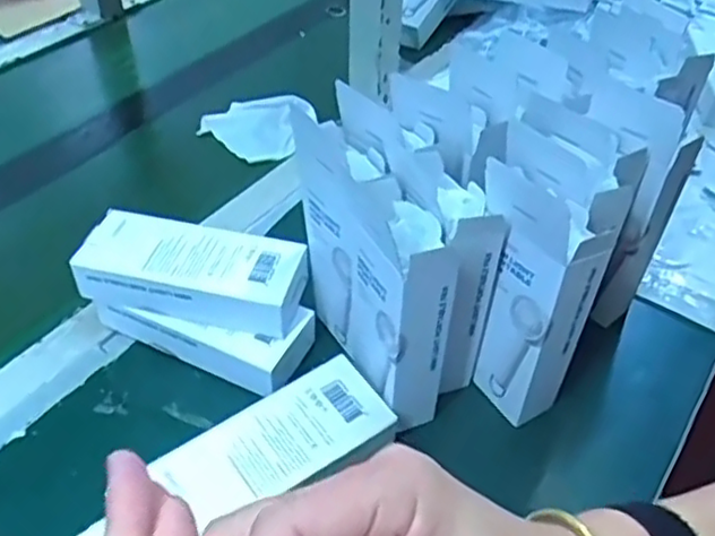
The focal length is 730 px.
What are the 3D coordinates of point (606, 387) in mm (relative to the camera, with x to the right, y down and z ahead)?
(205, 98, 603)

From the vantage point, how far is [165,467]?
464 millimetres

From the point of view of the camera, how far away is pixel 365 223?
436mm

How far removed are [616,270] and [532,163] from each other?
0.159 metres

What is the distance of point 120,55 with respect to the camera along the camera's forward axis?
3.443ft

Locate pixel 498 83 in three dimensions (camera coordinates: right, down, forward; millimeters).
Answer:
(101, -132, 525)

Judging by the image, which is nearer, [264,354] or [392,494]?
[392,494]

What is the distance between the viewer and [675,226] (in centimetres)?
69.7

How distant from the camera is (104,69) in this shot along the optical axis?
3.485ft

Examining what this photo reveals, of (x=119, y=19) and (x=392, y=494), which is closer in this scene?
(x=392, y=494)

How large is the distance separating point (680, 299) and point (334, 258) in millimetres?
321

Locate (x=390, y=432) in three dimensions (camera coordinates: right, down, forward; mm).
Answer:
(23, 113, 505)

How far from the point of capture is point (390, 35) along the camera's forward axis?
760mm

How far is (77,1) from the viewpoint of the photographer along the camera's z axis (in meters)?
1.062

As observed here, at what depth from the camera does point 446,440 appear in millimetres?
605

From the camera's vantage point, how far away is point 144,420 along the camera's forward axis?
535 millimetres

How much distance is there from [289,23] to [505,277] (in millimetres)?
674

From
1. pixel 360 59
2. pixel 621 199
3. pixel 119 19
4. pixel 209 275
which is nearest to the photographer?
pixel 621 199

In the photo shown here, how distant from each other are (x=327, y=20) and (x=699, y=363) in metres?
0.687

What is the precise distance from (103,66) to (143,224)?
23.00 inches

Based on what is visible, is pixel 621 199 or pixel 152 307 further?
pixel 152 307

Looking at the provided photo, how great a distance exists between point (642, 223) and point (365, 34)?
37.7 centimetres

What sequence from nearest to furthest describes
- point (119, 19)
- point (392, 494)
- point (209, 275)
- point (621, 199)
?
point (392, 494) < point (621, 199) < point (209, 275) < point (119, 19)
